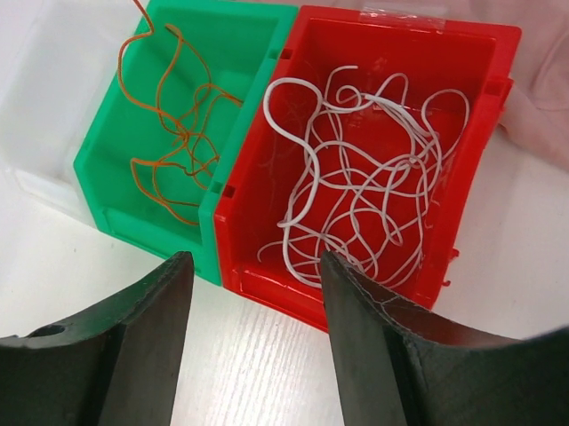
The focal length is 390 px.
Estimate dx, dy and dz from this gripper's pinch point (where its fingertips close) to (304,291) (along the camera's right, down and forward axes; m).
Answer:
(0.023, 0.028, 0.074)

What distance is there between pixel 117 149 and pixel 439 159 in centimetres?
22.2

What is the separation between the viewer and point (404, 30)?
21.2cm

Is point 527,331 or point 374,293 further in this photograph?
point 527,331

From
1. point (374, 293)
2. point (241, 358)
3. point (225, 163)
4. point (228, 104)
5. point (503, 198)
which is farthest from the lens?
point (228, 104)

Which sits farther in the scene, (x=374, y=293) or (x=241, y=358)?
(x=241, y=358)

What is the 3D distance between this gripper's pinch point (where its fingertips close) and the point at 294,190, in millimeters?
124

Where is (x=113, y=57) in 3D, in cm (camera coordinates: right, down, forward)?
(-17.5, -15.9, 38.0)

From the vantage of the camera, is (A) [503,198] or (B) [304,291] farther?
(A) [503,198]

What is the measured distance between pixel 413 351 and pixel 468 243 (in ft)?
0.684

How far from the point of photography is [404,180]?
26.1 centimetres

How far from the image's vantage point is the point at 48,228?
356 mm

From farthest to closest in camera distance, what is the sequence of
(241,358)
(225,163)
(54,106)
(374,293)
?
(54,106), (241,358), (225,163), (374,293)

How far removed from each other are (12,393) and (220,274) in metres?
0.202

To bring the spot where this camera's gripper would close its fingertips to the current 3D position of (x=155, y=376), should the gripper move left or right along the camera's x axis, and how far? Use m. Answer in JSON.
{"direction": "left", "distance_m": 0.021}

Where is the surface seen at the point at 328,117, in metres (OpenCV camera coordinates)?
(0.031, -0.069, 0.282)

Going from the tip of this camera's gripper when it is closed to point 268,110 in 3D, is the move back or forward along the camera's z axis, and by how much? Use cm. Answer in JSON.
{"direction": "forward", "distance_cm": 6.6}

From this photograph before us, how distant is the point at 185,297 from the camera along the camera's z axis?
132mm

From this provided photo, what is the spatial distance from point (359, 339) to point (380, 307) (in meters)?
0.011

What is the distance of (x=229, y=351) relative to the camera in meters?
0.275

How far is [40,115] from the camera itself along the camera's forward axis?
0.335 m

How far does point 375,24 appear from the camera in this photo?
217 millimetres

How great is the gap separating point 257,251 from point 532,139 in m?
0.177

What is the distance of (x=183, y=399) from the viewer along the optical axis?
0.276 m

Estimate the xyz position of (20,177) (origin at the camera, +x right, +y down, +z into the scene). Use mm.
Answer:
(-238, -32, 328)

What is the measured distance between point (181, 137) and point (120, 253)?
0.114 meters

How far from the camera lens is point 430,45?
0.703ft
